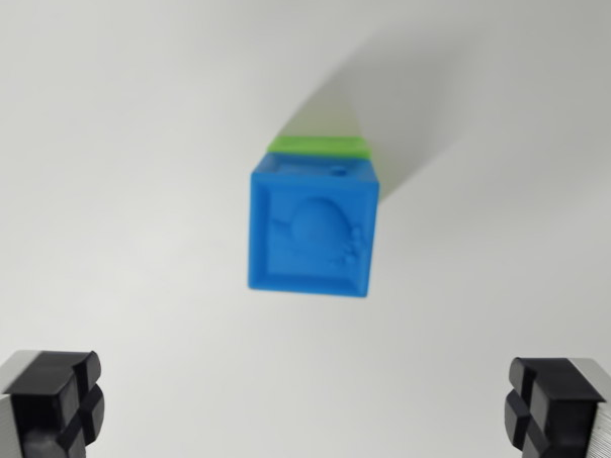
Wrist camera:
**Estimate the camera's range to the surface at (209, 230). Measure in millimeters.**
330 millimeters

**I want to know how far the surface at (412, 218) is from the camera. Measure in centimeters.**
32.4 centimeters

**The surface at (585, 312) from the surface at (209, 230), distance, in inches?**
10.0 inches

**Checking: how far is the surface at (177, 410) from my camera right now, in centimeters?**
37.0 centimeters

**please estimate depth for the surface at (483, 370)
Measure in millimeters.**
353 millimeters

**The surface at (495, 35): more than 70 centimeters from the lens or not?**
No

